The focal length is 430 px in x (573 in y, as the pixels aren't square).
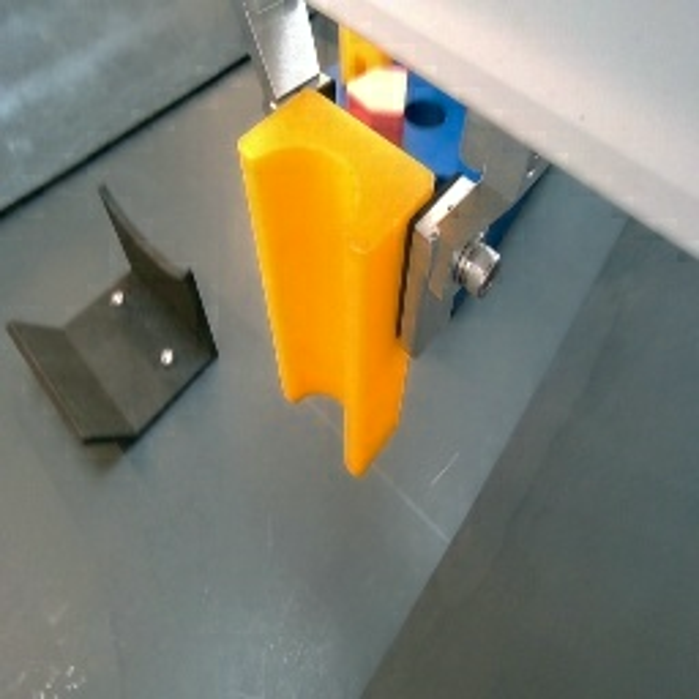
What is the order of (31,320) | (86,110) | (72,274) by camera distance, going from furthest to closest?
(86,110) > (72,274) > (31,320)

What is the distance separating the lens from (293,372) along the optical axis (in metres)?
0.179

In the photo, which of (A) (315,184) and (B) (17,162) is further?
(B) (17,162)

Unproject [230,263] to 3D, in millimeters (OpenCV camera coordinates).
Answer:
(-105, -61, 402)

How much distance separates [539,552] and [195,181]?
1.375 feet

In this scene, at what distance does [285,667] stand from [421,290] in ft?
0.676

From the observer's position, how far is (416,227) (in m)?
0.104

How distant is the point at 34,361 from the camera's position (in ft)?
1.007

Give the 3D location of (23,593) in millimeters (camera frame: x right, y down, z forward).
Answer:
(-202, 116, 267)

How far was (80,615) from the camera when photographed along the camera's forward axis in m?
0.260

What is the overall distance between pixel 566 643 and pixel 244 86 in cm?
56.3

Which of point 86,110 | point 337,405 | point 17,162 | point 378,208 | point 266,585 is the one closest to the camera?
point 378,208

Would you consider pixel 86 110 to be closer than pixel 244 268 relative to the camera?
No

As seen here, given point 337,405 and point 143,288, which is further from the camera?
point 143,288

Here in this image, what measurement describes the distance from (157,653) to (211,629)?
3.2 centimetres

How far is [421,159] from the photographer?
384 millimetres

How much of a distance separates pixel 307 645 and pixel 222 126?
442 mm

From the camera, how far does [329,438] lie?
313mm

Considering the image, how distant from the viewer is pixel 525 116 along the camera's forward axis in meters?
0.069

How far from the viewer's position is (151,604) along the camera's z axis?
0.860 feet

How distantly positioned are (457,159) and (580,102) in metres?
0.340

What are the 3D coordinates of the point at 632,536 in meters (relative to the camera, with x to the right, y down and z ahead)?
(0.131, 0.064, 0.191)

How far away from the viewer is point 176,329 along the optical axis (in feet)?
1.168
